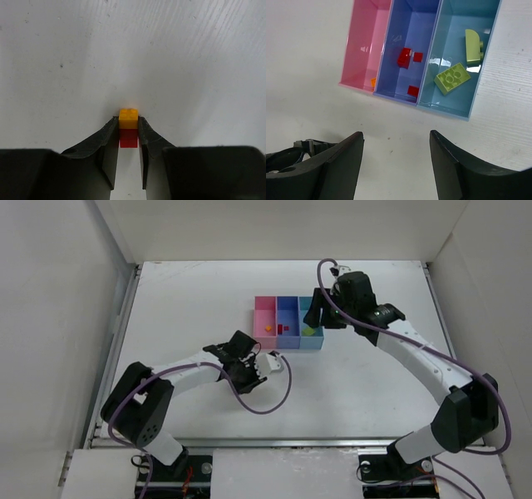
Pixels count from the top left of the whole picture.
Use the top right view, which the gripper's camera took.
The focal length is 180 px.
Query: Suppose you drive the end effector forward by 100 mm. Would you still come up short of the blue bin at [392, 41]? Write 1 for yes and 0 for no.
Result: 1
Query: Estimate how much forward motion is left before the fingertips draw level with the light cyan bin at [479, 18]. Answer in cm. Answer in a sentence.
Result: The along-axis distance from the fingertips to the light cyan bin at [479, 18] works out to 21.5 cm.
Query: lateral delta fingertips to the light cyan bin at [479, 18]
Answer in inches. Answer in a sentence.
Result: The sideways correction needed to align the end effector with the light cyan bin at [479, 18] is 5.1 in right.
